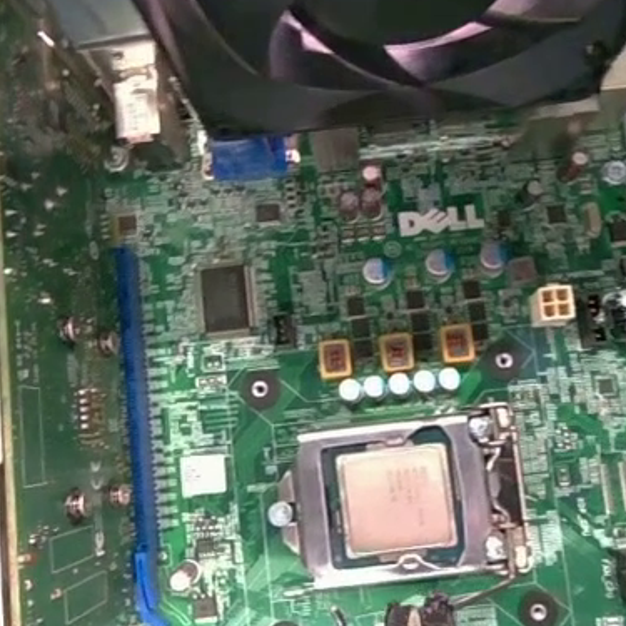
Pushing the green motherboard located at [346, 267] to the cooling fan located at [394, 17] moves it, in depth from the camera, closer
Against the cooling fan located at [394, 17], in depth from the camera, the cpu located at [394, 501] is farther.
Along the image's vertical axis, the cpu located at [394, 501] is displaced from the green motherboard located at [346, 267] in this direction: down.
